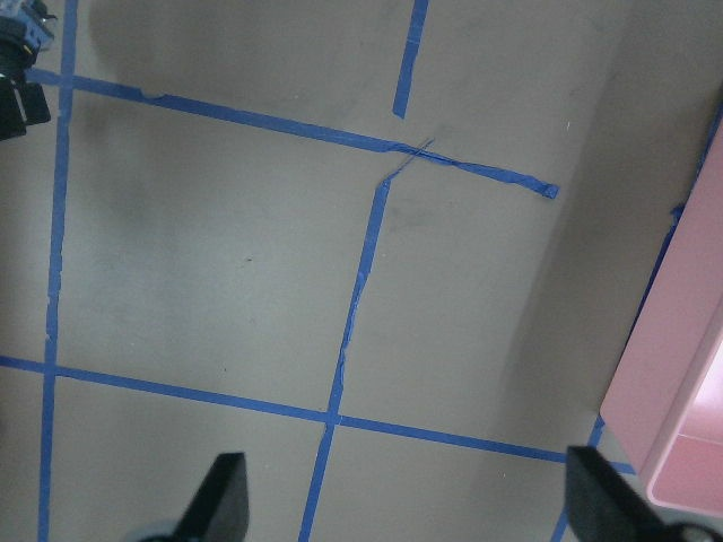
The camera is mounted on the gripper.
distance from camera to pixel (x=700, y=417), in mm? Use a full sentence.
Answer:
Along the camera's viewing axis, pixel (x=700, y=417) is 462 mm out.
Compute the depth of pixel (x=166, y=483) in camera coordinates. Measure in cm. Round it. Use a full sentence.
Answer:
The depth of pixel (x=166, y=483) is 47 cm.
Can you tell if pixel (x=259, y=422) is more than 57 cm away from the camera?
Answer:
No
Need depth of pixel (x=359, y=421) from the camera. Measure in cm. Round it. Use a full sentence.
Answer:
Seen from the camera, pixel (x=359, y=421) lies at a depth of 46 cm.
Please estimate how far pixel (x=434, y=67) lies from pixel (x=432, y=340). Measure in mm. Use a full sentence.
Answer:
Going straight from pixel (x=434, y=67) to pixel (x=432, y=340) covers 215 mm.
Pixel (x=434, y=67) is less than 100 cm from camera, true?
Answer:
Yes
